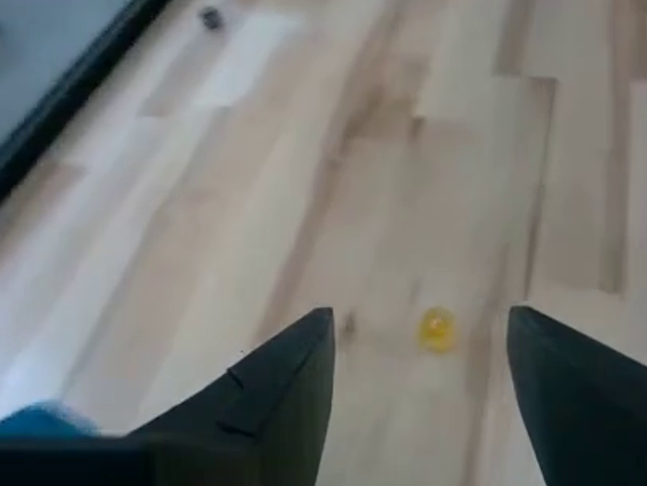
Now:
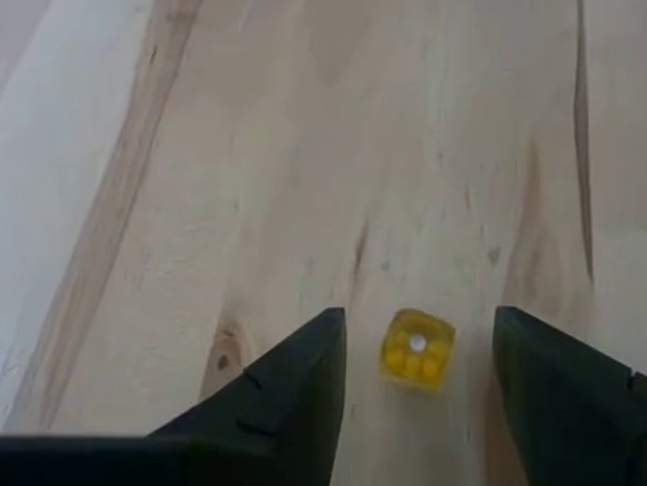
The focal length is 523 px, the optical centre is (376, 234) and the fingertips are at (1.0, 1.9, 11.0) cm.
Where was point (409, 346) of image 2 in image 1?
[431, 324]
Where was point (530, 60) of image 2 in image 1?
[512, 197]
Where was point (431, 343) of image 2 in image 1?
[442, 321]
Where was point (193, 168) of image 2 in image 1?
[337, 243]
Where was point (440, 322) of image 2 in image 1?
[447, 316]
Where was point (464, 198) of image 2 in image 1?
[470, 264]
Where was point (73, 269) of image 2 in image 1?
[276, 292]
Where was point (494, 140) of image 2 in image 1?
[488, 238]
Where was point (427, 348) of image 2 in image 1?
[439, 325]
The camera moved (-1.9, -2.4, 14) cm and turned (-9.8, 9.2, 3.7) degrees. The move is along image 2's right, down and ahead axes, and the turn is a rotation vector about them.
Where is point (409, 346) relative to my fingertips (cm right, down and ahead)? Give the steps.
Same point in image 1: (431, 324)
Lens distortion: small
Corrected for the turn = (431, 324) rotated by (9.8, -9.2, -3.7) degrees = (349, 232)
Shift in y = 232 - 346 = -114 px
Pixels from centre = 232 - 234 = -2 px
Depth = (focal length · move down - pixels from centre · move ahead) / shift = (523 · (-2.4) - (-2) · 14) / (-114) = (-1255.2 - (-28)) / (-114) = -1227.2 / (-114) = 10.8 cm
Right of the camera = (x - centre x) · depth / focal length = (409 - 376) · 10.8 / 523 = 0.7 cm
Down from the camera = (y - centre y) · depth / focal length = (346 - 234) · 10.8 / 523 = 2.3 cm
From the fingertips = (right, down, depth) - fingertips = (0.7, 2.3, 10.8) - (1.0, 1.9, 11.0) = (-0.3, 0.4, -0.2) cm
Would closing now pinch that exact spot? yes
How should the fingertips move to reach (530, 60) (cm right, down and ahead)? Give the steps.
Same point in image 1: (512, 197)
Lens distortion: small
Corrected for the turn = (512, 197) rotated by (9.8, -9.2, -3.7) degrees = (422, 101)
Shift in x = 422 - 530 = -108 px
Pixels from centre = 422 - 376 = 46 px
Depth = (focal length · move right - pixels from centre · move ahead) / shift = (523 · (-1.9) - 46 · 14) / (-108) = (-993.7 - 644) / (-108) = -1637.7 / (-108) = 15.2 cm
Right of the camera = (x - centre x) · depth / focal length = (530 - 376) · 15.2 / 523 = 4.5 cm
Down from the camera = (y - centre y) · depth / focal length = (60 - 234) · 15.2 / 523 = -5.1 cm
From the fingertips = (right, down, depth) - fingertips = (4.5, -5.1, 15.2) - (1.0, 1.9, 11.0) = (3.5, -7.0, 4.2) cm
Would closing now pinch that exact spot? no
